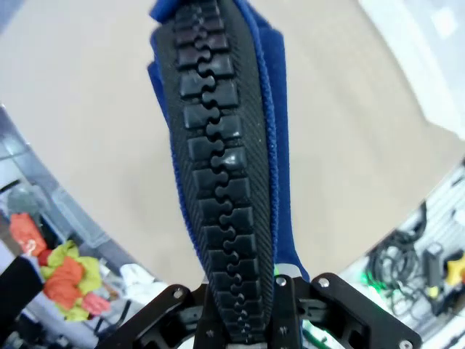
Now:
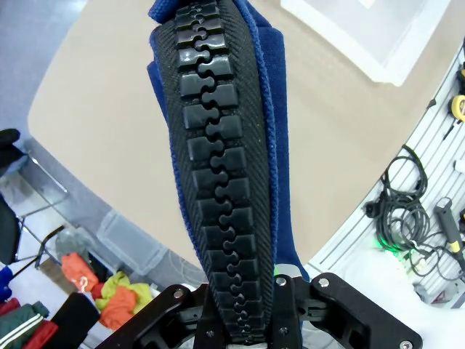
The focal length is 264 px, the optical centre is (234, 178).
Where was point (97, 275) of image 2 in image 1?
[46, 240]
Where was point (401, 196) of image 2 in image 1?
[398, 236]
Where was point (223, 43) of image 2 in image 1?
moved
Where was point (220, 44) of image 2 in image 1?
moved
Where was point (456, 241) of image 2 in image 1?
[436, 286]
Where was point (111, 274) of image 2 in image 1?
[61, 242]
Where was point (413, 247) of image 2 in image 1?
[397, 288]
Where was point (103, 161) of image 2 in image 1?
[74, 136]
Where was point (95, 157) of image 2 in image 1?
[65, 128]
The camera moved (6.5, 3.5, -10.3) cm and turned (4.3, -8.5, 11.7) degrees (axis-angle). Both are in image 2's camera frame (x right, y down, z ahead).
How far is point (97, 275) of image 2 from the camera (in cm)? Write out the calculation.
Same point in image 1: (46, 240)
Lens distortion: too large to triangulate
Estimated depth: about 134.8 cm
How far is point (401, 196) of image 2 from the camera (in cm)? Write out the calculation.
Same point in image 1: (398, 236)
Lens distortion: too large to triangulate
Estimated depth: about 53.5 cm
